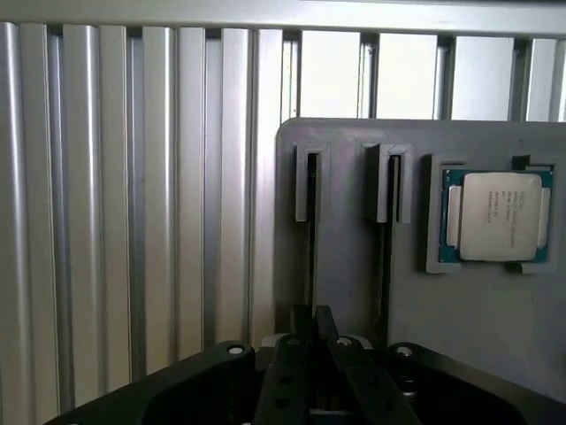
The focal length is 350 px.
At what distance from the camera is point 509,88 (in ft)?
0.587

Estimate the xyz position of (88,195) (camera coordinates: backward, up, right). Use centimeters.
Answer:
(-18.2, 1.1, -10.2)

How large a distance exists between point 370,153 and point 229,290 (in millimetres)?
101

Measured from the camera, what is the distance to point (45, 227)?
0.183 metres

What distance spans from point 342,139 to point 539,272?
0.379 feet

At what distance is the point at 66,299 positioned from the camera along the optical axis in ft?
0.615

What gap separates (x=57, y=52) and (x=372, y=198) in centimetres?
17.7

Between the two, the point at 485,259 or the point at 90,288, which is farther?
the point at 90,288

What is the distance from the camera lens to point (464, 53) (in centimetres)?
17.8

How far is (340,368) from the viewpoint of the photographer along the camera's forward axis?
0.092 meters

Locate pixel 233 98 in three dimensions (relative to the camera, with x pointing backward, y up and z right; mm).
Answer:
(-179, 61, -25)

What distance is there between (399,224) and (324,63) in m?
0.090

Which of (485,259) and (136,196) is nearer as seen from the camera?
(485,259)

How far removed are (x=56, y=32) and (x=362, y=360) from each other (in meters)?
0.211

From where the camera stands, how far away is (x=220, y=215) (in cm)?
18.3

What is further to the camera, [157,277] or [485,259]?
[157,277]

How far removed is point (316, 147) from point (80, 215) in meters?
0.129

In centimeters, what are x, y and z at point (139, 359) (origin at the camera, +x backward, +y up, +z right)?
(-19.0, -7.9, -7.9)

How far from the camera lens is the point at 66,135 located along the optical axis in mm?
180

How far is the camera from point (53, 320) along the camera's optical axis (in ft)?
0.612

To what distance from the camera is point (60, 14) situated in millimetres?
174
